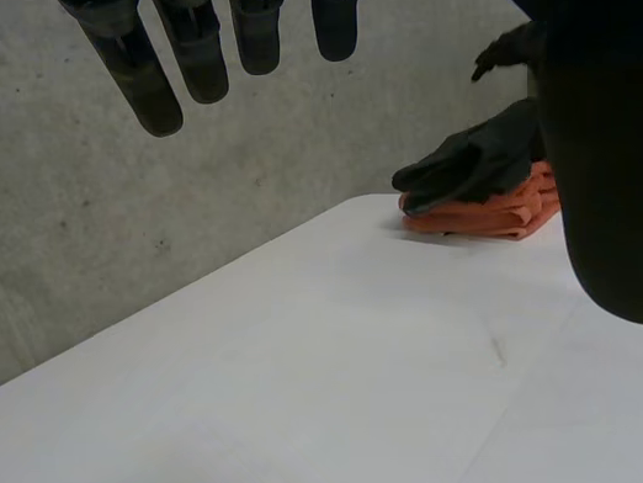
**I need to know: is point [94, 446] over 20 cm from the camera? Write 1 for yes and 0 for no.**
1

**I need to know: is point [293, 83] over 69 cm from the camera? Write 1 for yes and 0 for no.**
1

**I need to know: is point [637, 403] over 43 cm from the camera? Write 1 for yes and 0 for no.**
0

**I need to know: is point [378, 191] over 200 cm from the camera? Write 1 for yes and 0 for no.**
0

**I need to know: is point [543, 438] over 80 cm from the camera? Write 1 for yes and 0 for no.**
0

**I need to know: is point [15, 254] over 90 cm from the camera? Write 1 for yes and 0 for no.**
0

